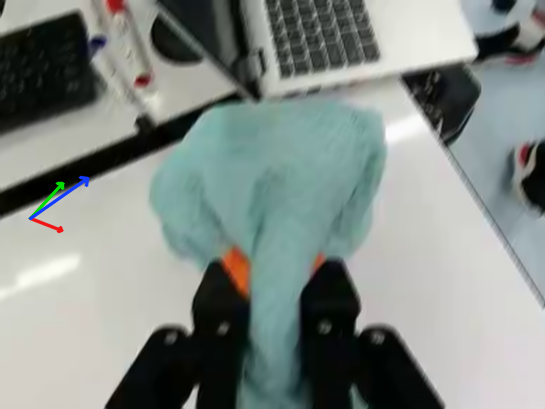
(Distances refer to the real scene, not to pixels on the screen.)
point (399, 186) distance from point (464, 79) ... 36.1 inches.
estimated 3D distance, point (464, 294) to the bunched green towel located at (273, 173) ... 10.0 inches.
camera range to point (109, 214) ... 13.2 inches.
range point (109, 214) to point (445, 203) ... 12.9 inches.
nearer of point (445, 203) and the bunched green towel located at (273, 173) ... The bunched green towel located at (273, 173).
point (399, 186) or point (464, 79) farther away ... Point (464, 79).
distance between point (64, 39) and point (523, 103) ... 54.0 inches.
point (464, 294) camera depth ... 11.6 inches.
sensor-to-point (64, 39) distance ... 14.2 inches.
